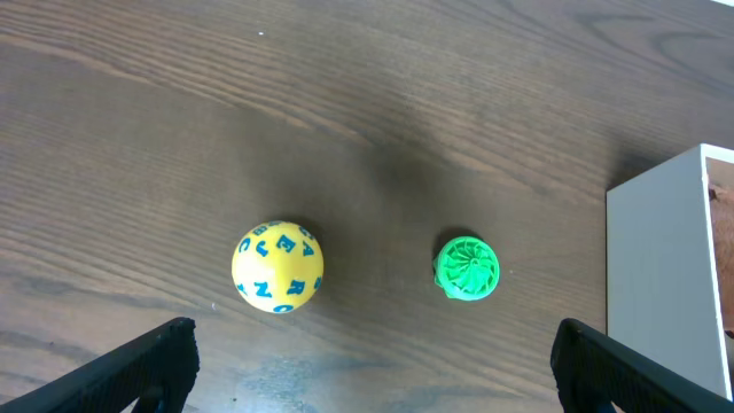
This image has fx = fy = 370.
The true width of the yellow lettered ball is 0.062 m.
The camera sees the yellow lettered ball at a depth of 0.249 m.
